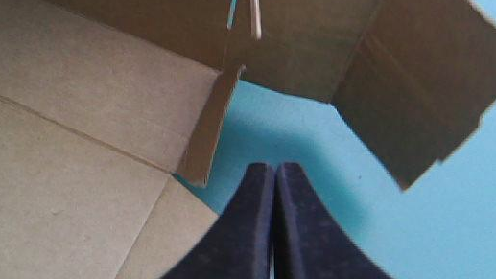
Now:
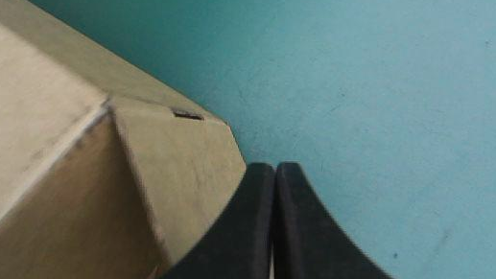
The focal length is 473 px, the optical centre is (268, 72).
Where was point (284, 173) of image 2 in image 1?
on the gripper
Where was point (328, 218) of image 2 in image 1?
on the gripper
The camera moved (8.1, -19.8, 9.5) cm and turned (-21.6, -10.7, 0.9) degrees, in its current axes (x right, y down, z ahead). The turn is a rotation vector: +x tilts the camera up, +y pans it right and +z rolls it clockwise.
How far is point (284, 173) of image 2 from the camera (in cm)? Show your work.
Match in image 1: it moves with the camera, so can't triangulate
Depth ≈ 11.1 cm
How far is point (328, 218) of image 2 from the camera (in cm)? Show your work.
Match in image 1: it moves with the camera, so can't triangulate
Depth ≈ 9.2 cm
